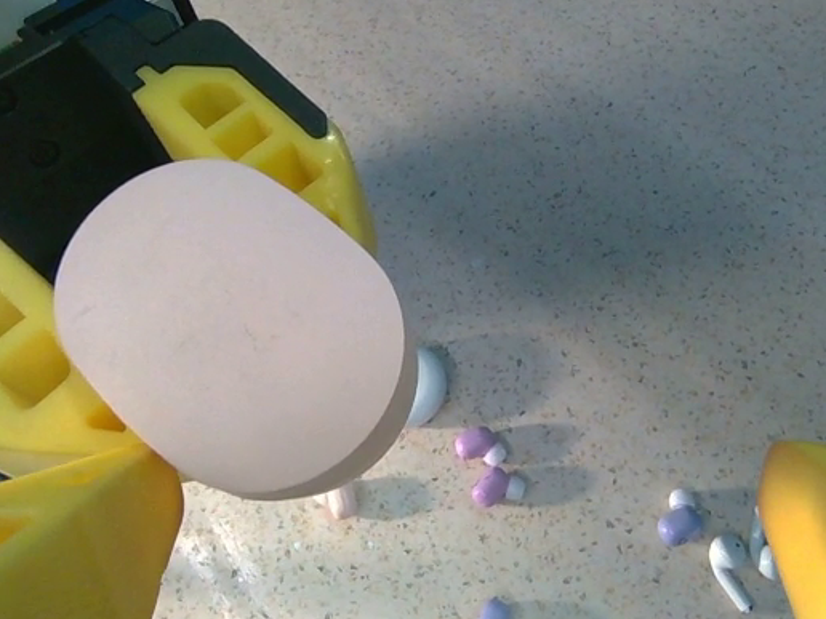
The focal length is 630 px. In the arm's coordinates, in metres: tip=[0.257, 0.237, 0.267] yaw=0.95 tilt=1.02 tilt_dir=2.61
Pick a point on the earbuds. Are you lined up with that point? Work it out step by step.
Earbuds: at (473, 442)
Where the gripper would land if lowered straight down: (548, 582)
Error right in the image ~ -0.034 m
Error up in the image ~ 0.067 m
Image right, in the arm's axes = (cos(yaw), sin(yaw)) = (cos(0.95), sin(0.95)) = (0.582, 0.813)
Image up, in the arm's axes = (-sin(yaw), cos(yaw)) = (-0.813, 0.582)
Move = error right * image right + error up * image up = -0.034 * (0.582, 0.813) + 0.067 * (-0.813, 0.582) = (-0.074, 0.011) m
New position = tip + move = (0.257, 0.237) + (-0.074, 0.011) = (0.183, 0.248) m
Distance to move = sqrt((-0.074)**2 + 0.011**2) = 0.075 m
Lined up (within 0.02 m)? 0.075 >= 0.02, so no
